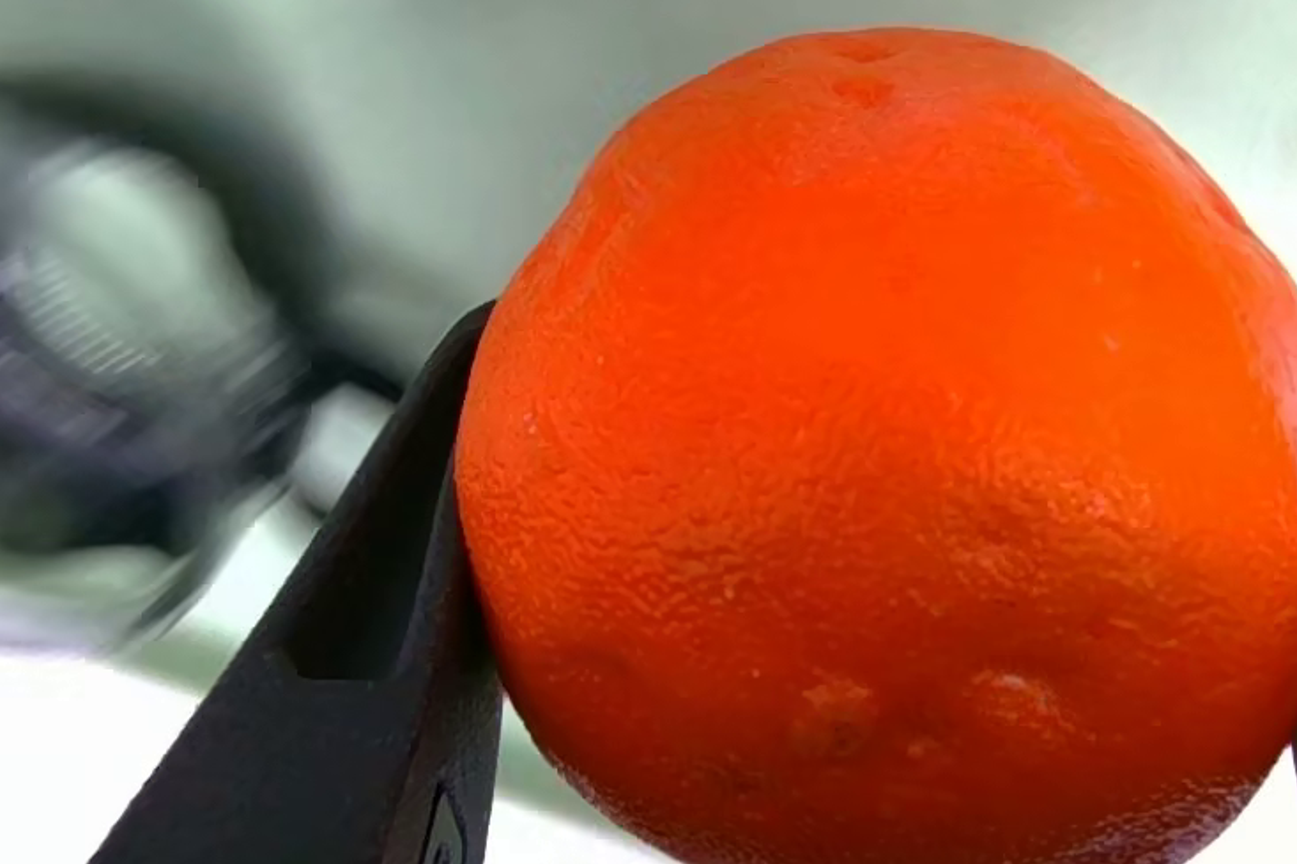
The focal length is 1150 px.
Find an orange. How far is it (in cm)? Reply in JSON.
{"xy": [901, 475], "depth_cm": 7.2}
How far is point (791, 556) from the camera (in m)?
0.074
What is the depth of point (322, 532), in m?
0.091
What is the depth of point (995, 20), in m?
0.161
